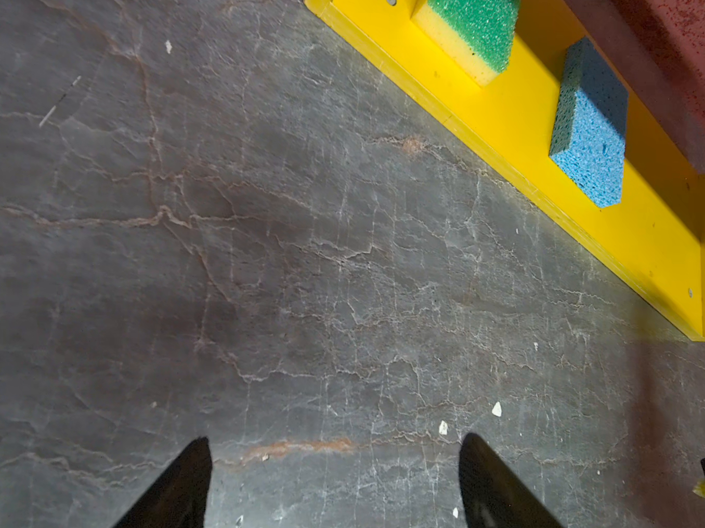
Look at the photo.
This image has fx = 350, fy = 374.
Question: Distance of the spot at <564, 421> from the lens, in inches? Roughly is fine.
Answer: Approximately 11 inches.

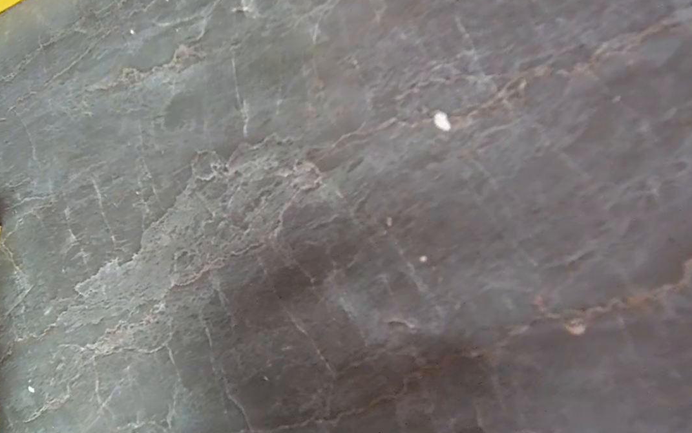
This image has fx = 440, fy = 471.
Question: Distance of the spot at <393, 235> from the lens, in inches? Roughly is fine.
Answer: Approximately 6 inches.

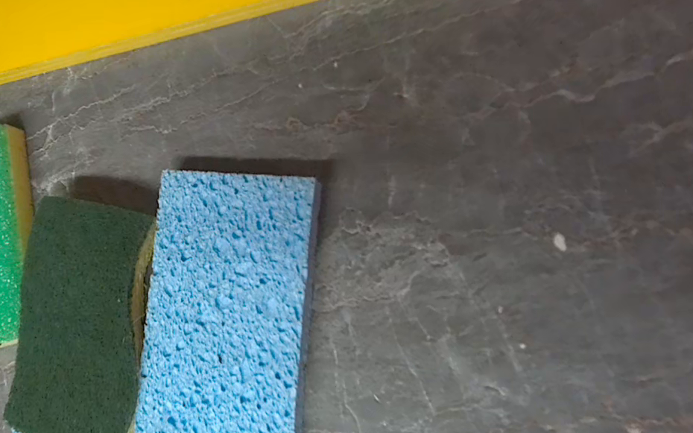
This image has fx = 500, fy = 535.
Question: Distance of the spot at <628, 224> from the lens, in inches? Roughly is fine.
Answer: Approximately 9 inches.

